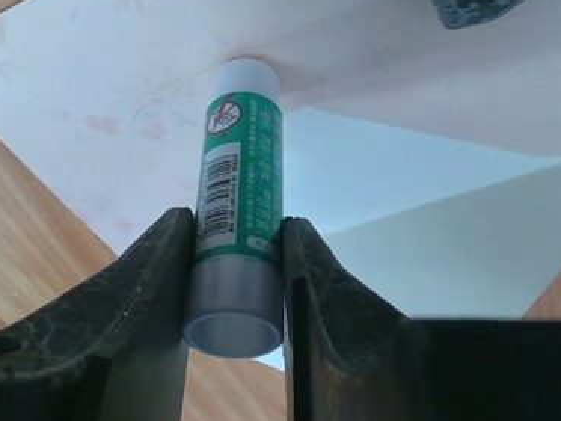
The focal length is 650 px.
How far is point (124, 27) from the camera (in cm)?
16.8
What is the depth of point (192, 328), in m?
0.122
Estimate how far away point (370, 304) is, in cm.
9.0
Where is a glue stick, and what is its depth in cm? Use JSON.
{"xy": [234, 285], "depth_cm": 12.2}
